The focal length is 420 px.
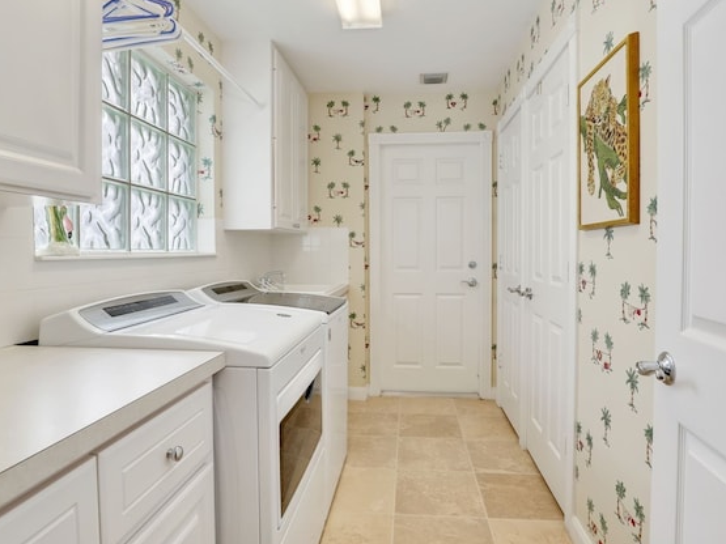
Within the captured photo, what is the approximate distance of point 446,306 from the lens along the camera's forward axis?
3.32 metres

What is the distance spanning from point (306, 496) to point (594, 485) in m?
1.03

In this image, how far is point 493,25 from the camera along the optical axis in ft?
7.39

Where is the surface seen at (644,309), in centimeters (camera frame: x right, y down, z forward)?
(79, 10, 117)

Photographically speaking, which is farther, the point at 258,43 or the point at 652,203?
the point at 258,43

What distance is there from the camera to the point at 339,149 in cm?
322

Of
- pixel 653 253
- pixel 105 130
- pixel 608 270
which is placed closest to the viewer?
pixel 653 253

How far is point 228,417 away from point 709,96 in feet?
3.99

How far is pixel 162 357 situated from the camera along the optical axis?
39.7 inches

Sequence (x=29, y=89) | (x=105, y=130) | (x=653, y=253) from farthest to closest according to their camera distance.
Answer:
1. (x=105, y=130)
2. (x=653, y=253)
3. (x=29, y=89)

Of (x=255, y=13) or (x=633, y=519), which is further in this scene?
(x=255, y=13)

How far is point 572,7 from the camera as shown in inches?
65.0

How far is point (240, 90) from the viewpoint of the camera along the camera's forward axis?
2.36 meters

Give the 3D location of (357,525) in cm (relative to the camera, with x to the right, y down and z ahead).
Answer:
(-2, 109, 182)

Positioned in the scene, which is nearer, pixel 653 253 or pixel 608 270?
pixel 653 253

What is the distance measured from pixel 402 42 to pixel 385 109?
2.81ft

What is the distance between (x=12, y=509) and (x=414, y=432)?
2.44 metres

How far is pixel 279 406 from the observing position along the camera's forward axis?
115 cm

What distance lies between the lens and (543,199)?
6.70 ft

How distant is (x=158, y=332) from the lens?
1.18m

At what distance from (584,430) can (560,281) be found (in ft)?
1.98

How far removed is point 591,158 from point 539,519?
1525 mm

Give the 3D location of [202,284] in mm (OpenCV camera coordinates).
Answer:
(-854, 64, 2214)
